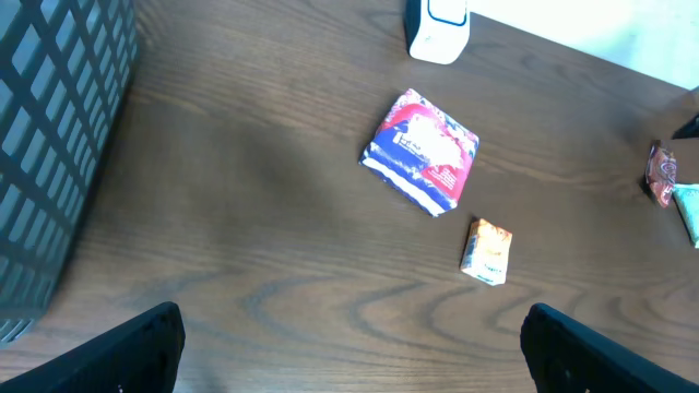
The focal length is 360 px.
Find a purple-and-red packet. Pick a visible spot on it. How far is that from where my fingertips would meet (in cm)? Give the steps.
Where the fingertips would meet: pixel (347, 322), depth ~ 9.5 cm
Purple-and-red packet: pixel (421, 149), depth ~ 46.4 cm
Ahead = object depth - fingertip depth = 46.4 - 9.5 = 36.9 cm
Right of the fingertips ~ 9.2 cm
Down from the fingertips ~ -9.7 cm
Total distance = sqrt(ahead**2 + right**2 + down**2) = sqrt(36.9**2 + 9.2**2 + (-9.7)**2) = 39.2 cm
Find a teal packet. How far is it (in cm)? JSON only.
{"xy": [683, 189], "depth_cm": 72.9}
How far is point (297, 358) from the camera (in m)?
0.369
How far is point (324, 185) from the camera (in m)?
0.447
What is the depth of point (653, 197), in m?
0.697
